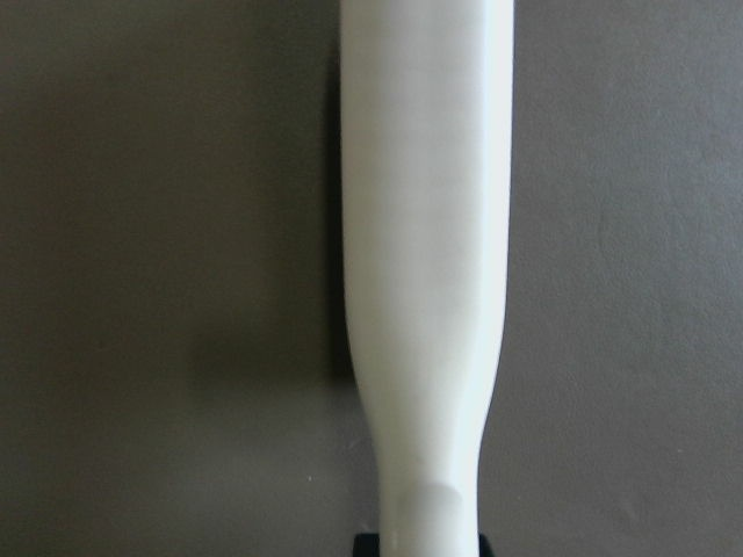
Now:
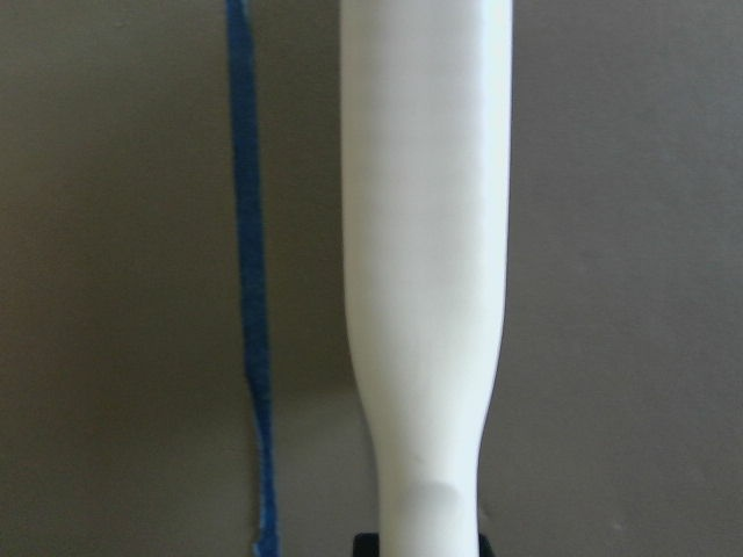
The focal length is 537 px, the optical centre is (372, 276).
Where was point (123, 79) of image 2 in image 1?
out of view
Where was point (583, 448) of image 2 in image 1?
[35, 260]
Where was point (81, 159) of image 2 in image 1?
out of view
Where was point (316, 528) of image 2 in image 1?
out of view
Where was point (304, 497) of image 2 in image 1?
out of view
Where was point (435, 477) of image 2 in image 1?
moved
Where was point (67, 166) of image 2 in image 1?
out of view
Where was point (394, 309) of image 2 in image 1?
moved
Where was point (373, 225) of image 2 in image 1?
moved
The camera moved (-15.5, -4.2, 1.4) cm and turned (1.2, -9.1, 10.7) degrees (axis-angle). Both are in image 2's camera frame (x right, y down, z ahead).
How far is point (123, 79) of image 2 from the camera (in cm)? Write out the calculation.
Same point in image 1: out of view, so can't triangulate
Estimated depth ≈ 20.0 cm
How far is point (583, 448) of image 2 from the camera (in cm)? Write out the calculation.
Same point in image 1: (35, 260)
Lens distortion: small
Without the rotation = (35, 260) rotated by (-1.2, 9.1, -10.7) degrees = (147, 322)
Shift in x = 147 - 583 = -436 px
Pixels from centre = 147 - 372 = -225 px
Depth = (focal length · move right - pixels from centre · move ahead) / shift = (537 · (-15.5) - (-225) · 1.4) / (-436) = (-8323.5 - (-315)) / (-436) = -8008.5 / (-436) = 18.4 cm
